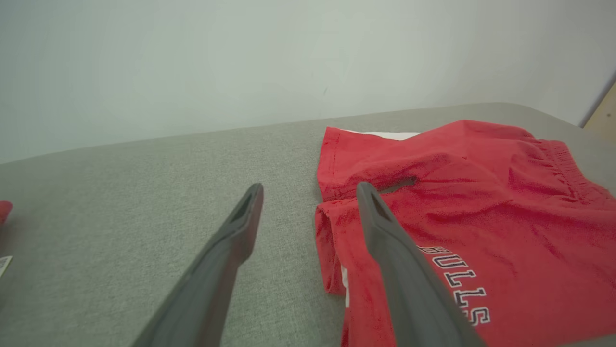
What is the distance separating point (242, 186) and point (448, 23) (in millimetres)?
624

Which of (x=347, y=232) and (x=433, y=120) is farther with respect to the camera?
(x=433, y=120)

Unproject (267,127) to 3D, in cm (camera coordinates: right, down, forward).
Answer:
(-6.2, -8.8, 36.0)

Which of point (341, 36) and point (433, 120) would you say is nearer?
point (433, 120)

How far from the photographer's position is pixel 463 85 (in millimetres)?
636

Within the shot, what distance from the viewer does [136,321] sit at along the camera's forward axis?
0.445 ft

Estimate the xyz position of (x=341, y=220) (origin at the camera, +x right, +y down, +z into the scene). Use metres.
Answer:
(0.025, 0.026, 0.169)

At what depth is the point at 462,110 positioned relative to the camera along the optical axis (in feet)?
1.504

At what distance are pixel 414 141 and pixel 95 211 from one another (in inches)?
12.53

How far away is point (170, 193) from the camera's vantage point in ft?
0.721

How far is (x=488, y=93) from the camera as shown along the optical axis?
0.679 metres

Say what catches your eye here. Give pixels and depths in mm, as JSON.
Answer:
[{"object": "shorts", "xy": [471, 212], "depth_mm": 181}]

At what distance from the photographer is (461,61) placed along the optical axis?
23.32 inches

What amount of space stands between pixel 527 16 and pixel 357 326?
888 mm

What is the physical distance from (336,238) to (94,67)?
19.68 inches

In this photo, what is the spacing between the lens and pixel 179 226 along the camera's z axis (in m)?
0.190

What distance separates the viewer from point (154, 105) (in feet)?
1.436

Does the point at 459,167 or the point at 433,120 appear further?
the point at 433,120
